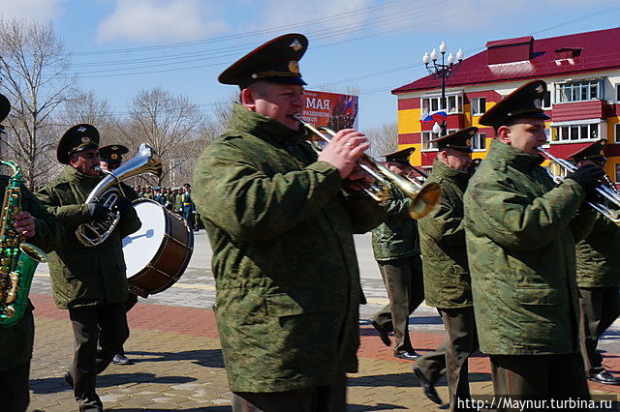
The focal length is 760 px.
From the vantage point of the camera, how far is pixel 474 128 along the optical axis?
7141mm

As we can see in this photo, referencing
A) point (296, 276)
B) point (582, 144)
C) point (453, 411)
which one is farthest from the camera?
point (582, 144)

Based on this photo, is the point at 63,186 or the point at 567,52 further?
the point at 567,52

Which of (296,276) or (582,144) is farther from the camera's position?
(582,144)

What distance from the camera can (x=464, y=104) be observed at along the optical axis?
186ft

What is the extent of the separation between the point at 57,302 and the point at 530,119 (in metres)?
4.21

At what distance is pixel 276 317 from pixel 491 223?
68.9 inches

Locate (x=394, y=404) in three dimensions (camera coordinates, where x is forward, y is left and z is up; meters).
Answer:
(6.38, -0.71, -1.66)

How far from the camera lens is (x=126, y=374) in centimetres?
767

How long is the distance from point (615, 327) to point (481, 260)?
18.6 feet

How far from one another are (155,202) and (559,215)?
5311 millimetres

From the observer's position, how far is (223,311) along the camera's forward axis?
339cm

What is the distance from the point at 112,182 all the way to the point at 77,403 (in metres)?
1.89

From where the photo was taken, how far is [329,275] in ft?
11.0

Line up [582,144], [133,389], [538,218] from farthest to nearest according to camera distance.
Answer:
[582,144]
[133,389]
[538,218]

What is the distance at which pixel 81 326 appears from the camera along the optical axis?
6.36m

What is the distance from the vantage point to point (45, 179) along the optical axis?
62.8 m

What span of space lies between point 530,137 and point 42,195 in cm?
427

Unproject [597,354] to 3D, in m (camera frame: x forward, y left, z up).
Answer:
(7.16, -2.69, -1.39)

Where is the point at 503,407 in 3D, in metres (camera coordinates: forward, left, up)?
(4.52, -1.14, -1.19)

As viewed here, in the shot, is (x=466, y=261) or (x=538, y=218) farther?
(x=466, y=261)

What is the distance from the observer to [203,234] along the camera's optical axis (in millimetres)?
28719

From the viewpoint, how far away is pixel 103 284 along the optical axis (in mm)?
6441
